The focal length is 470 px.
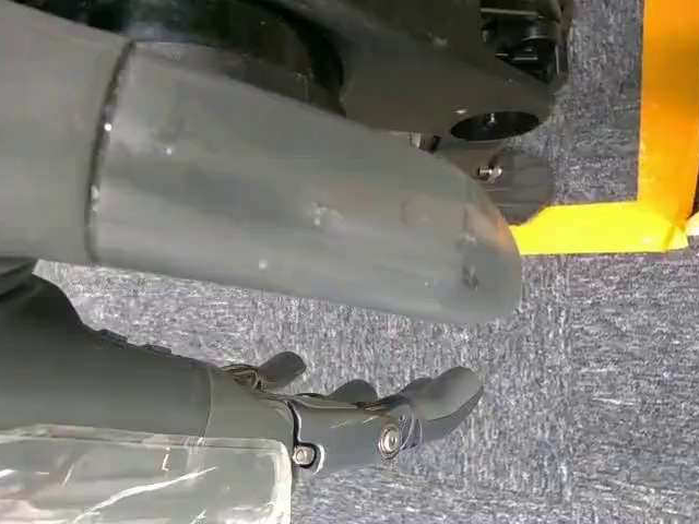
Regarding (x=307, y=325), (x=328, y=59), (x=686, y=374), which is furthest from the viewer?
(x=307, y=325)

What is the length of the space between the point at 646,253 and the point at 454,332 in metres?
0.253

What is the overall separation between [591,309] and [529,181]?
0.585 ft

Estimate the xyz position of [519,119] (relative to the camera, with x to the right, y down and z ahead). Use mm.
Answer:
(96, -80, 265)

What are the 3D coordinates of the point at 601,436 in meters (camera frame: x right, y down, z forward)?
(0.308, 0.213, 0.568)

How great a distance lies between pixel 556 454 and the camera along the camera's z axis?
0.590 m

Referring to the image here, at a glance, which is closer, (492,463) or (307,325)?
(492,463)

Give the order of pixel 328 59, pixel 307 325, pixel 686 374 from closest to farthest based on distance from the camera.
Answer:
pixel 328 59
pixel 686 374
pixel 307 325

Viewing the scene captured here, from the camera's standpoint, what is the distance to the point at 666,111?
550 mm

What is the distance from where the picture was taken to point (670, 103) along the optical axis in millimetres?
549

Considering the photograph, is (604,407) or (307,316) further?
(307,316)

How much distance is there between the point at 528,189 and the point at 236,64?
21.24 inches

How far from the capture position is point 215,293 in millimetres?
821

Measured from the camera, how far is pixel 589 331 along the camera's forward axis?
579mm

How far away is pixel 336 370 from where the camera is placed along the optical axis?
28.43 inches

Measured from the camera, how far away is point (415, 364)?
26.51 inches

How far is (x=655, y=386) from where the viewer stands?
0.546 m

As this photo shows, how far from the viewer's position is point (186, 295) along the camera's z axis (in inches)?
33.46

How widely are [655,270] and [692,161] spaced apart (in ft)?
0.434

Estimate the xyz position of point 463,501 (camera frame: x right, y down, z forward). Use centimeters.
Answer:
(15.6, 32.7, 63.7)

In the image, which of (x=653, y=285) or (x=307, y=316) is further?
(x=307, y=316)

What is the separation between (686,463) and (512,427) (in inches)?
7.56

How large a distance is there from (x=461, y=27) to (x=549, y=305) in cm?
48.9
